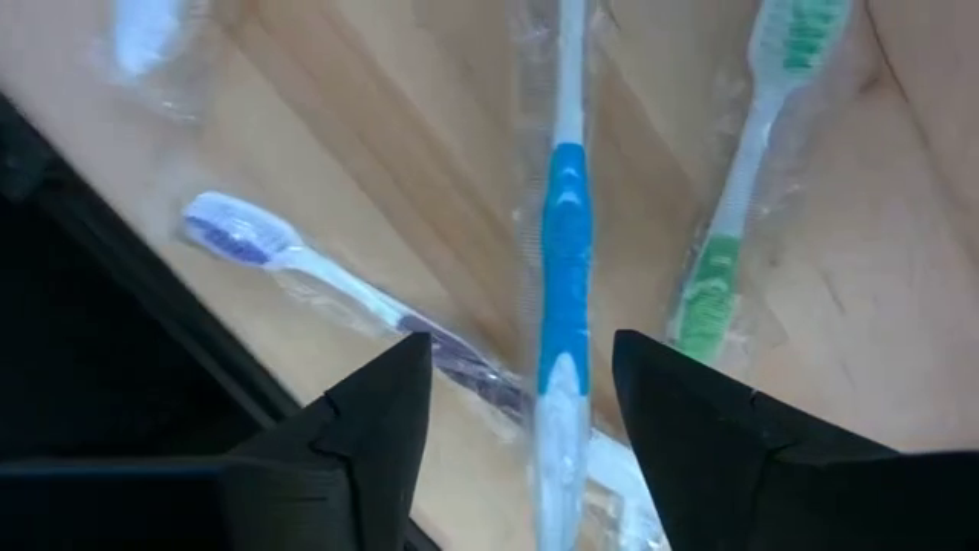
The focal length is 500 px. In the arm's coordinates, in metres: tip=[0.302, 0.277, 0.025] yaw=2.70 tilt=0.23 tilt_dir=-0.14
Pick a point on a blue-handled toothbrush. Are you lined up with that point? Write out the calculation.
Blue-handled toothbrush: pixel (565, 260)
Spot straight below the gripper: (541, 330)
Gap right in the image ≈ 0.005 m
Gap up in the image ≈ 0.018 m
Image right, in the arm's axes = (cos(yaw), sin(yaw)) = (cos(2.70), sin(2.70)) = (-0.904, 0.427)
Image up, in the arm's axes = (-sin(yaw), cos(yaw)) = (-0.427, -0.904)
Move = gap right · image right + gap up · image up = 0.005 · (-0.904, 0.427) + 0.018 · (-0.427, -0.904) = (-0.012, -0.014) m
New position = tip + move = (0.302, 0.277) + (-0.012, -0.014) = (0.290, 0.263) m
Length of the move = √((-0.012)² + (-0.014)²) = 0.018 m
Lined up (within 0.02 m)? 0.018 < 0.02, so yes
